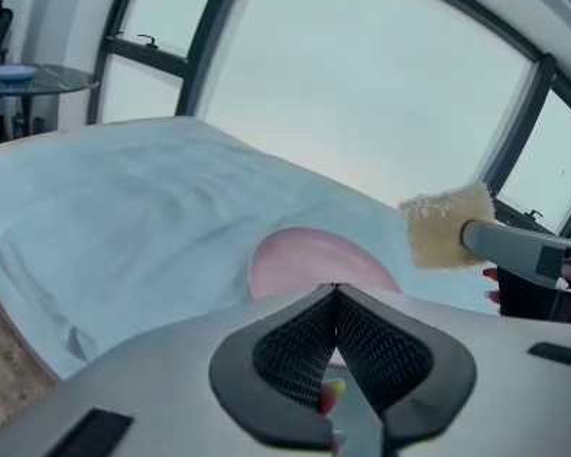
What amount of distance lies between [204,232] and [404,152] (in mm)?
989

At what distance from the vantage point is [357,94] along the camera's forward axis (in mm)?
862

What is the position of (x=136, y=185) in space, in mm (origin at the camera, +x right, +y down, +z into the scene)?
(-284, -67, 386)

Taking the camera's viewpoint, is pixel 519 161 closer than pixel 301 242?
No

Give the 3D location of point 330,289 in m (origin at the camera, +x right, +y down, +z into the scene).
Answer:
(0.021, 0.031, 0.108)

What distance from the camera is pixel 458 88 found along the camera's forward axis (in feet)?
2.241

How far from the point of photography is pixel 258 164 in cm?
67.1

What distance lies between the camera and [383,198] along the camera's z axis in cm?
108.5

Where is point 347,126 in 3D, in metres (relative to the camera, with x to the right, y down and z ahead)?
(0.296, -0.498, 0.954)

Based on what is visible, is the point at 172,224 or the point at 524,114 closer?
the point at 172,224

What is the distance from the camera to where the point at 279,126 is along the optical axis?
1.060 metres

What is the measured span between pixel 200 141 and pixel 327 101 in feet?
2.108

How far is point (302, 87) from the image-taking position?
924 mm

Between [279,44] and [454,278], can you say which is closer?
[454,278]

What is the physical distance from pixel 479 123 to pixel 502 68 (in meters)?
0.335

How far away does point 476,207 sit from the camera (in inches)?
5.12

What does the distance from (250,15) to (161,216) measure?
1.152 m

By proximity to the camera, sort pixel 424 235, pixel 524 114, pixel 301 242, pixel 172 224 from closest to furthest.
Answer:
pixel 424 235, pixel 172 224, pixel 301 242, pixel 524 114

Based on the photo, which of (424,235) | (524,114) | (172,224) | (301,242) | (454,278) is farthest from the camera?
(524,114)

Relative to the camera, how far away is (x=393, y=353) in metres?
0.072

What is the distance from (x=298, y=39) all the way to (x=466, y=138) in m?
1.008

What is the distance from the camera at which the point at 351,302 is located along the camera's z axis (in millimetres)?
98

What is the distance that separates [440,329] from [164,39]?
5.633 ft
